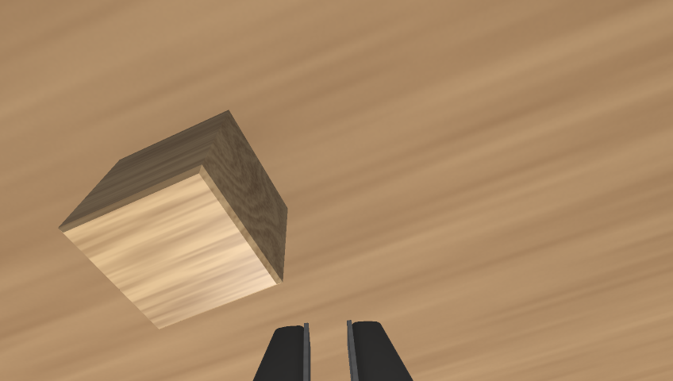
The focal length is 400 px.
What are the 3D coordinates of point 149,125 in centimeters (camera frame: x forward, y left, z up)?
(8.0, 3.7, 1.3)

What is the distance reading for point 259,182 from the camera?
8.0cm

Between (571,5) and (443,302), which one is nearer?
(571,5)

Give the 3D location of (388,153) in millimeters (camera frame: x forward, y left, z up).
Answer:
(87, -11, 8)

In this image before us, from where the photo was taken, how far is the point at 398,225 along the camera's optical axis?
0.097 m

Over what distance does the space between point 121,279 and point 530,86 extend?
0.085 m

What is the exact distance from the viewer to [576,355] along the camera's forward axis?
0.127m

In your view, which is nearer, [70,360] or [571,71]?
[571,71]

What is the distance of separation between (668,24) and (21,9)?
11.8cm

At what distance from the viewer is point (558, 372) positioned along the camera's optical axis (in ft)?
0.430

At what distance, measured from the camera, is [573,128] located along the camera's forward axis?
0.087m

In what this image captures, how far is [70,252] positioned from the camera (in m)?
0.094

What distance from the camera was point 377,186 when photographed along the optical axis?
3.58 inches

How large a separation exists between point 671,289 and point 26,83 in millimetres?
165

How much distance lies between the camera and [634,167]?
9.3 centimetres

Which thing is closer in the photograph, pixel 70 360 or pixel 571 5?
pixel 571 5

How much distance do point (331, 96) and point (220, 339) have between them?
0.248ft
